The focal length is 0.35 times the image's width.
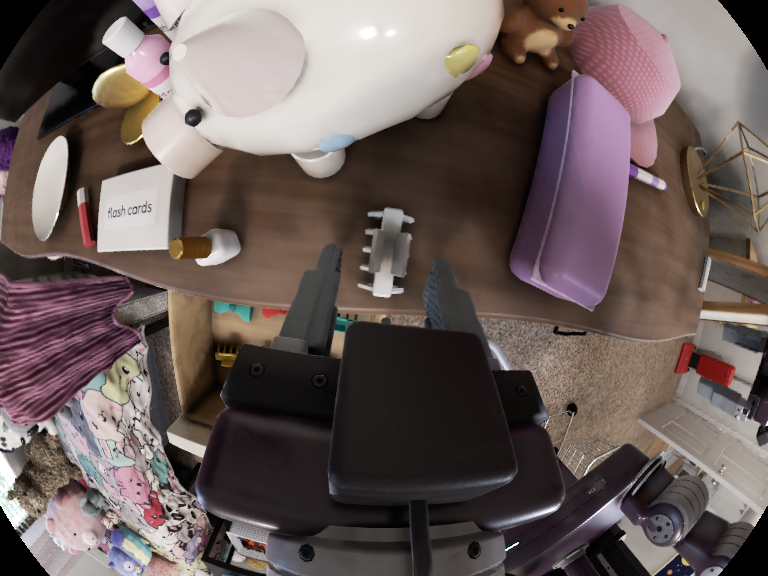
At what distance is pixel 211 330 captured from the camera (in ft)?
1.212

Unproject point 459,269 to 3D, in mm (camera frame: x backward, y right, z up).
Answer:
(-194, 57, 14)

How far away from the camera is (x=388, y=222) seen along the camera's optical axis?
15.9 cm

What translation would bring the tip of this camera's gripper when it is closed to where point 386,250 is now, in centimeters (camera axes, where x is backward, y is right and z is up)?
(-0.4, 0.1, 1.3)

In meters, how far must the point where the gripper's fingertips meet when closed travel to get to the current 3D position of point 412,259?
0.039

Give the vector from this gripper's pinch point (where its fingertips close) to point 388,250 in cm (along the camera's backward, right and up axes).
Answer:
(-0.4, 0.2, 1.3)

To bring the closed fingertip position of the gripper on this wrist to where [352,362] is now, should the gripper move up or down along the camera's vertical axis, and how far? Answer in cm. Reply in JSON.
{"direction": "down", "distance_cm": 2.4}

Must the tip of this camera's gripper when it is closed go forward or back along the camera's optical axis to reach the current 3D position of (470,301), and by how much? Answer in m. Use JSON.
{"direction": "back", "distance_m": 0.036}

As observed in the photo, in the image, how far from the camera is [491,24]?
69 millimetres

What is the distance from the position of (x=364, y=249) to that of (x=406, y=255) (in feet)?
0.113

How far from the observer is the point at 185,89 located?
0.060 metres

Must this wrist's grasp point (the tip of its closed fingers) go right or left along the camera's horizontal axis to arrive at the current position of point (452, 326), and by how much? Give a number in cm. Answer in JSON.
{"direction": "right", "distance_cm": 2.8}

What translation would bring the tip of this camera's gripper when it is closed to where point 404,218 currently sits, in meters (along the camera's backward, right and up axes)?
(-0.007, 0.012, 0.034)

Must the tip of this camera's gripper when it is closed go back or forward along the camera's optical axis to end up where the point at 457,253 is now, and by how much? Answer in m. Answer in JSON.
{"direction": "forward", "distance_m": 0.034}

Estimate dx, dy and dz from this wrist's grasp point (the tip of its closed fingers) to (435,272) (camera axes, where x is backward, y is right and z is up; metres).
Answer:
(0.013, 0.028, -0.001)

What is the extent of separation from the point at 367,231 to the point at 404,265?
0.038m

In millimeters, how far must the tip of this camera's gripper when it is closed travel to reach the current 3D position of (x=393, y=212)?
37

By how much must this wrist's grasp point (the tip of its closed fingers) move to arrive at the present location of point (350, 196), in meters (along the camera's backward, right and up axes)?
(-0.022, -0.024, 0.055)

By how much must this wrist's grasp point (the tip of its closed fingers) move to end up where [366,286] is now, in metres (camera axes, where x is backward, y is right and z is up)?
(-0.015, -0.012, -0.009)

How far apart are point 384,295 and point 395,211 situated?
0.173 feet
